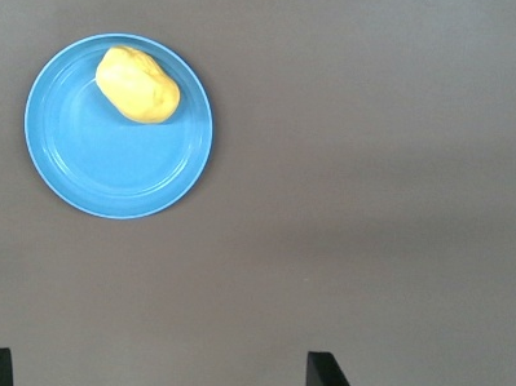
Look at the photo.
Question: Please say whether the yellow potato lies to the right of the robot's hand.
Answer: No

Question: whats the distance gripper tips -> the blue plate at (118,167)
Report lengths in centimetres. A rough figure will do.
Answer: About 41 cm

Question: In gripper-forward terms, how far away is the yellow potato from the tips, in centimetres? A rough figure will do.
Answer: About 34 cm

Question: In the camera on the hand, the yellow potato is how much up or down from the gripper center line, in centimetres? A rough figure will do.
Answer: Up: 12 cm

